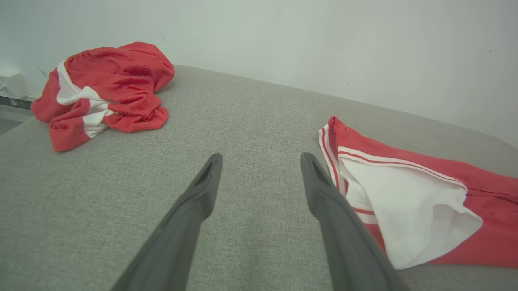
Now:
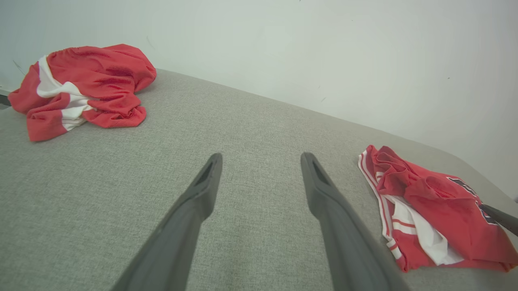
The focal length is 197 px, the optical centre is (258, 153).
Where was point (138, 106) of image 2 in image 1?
[159, 107]
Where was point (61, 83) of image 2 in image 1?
[81, 88]
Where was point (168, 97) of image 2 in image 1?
[188, 94]
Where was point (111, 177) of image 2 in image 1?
[138, 186]
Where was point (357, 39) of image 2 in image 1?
[387, 14]
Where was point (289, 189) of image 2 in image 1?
hidden
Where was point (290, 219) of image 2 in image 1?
hidden
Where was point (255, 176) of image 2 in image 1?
[287, 177]
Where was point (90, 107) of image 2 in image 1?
[110, 112]
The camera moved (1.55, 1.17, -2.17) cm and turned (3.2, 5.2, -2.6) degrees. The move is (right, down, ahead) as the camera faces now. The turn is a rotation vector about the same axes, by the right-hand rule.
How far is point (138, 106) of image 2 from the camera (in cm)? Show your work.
Same point in image 1: (159, 107)
Lens distortion: small
Corrected for the turn = (159, 107) rotated by (-3.2, -5.2, 2.6) degrees = (139, 111)
Parallax in y = 111 − 106 = 5 px, too small to triangulate
Estimated depth ≈ 28.6 cm
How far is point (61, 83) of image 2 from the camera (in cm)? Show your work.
Same point in image 1: (81, 88)
Lens distortion: too large to triangulate
Estimated depth ≈ 26.5 cm
